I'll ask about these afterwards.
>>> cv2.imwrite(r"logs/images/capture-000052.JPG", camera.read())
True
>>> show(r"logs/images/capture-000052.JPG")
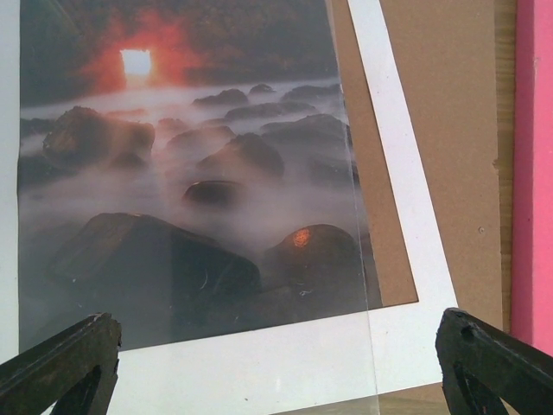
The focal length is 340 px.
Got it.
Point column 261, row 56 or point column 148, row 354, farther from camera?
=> point column 261, row 56
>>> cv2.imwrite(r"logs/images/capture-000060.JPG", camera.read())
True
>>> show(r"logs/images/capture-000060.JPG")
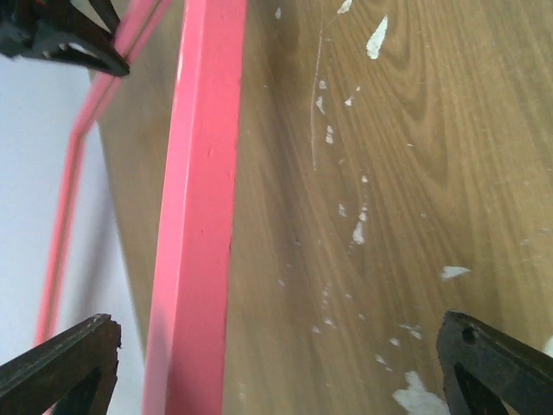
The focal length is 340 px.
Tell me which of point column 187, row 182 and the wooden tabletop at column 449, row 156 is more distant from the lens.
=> the wooden tabletop at column 449, row 156
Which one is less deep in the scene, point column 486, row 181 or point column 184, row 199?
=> point column 184, row 199
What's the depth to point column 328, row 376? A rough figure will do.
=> 245 millimeters
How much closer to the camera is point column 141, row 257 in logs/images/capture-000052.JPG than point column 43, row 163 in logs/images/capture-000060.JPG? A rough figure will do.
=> 308 millimeters
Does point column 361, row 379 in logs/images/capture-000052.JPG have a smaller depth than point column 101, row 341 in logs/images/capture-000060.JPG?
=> no
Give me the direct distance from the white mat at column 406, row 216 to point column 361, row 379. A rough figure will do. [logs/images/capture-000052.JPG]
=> 111 millimeters
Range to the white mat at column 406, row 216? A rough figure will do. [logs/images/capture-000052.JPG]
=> 236 millimeters
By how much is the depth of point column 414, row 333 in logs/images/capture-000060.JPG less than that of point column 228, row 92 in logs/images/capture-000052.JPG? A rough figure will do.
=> 56 millimeters
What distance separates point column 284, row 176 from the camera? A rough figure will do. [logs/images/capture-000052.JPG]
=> 238 millimeters
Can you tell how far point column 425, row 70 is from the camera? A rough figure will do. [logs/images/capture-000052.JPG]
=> 261 millimeters
